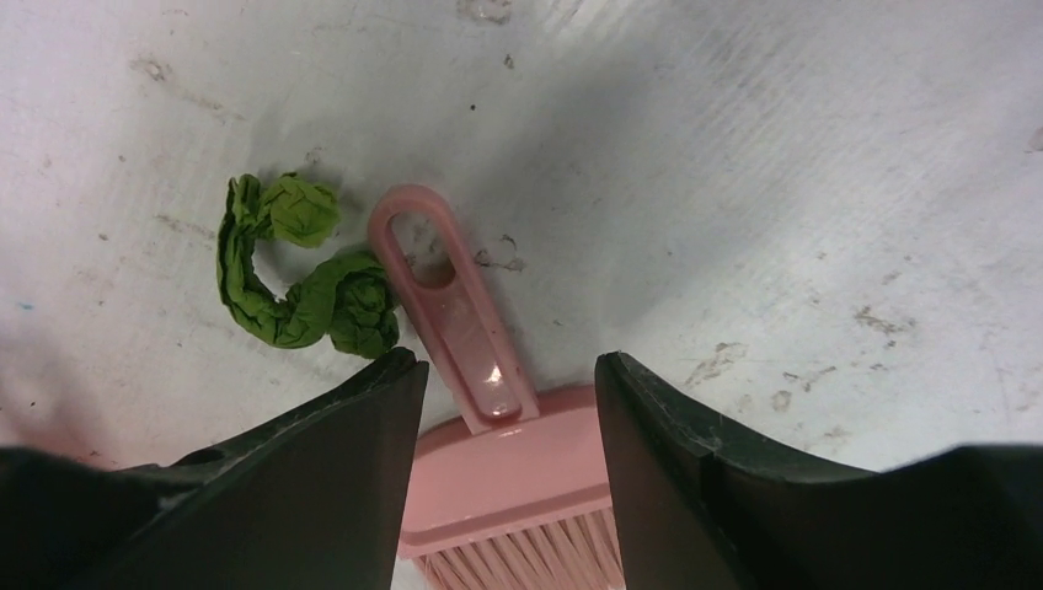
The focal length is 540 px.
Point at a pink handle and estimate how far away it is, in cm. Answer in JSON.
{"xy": [450, 310], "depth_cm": 14.7}
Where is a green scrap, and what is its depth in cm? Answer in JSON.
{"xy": [338, 304], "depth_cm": 13.0}
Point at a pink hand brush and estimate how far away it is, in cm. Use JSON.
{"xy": [508, 523], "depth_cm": 19.2}
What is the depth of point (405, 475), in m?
0.13
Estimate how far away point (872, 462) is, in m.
0.20
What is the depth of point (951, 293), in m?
0.16
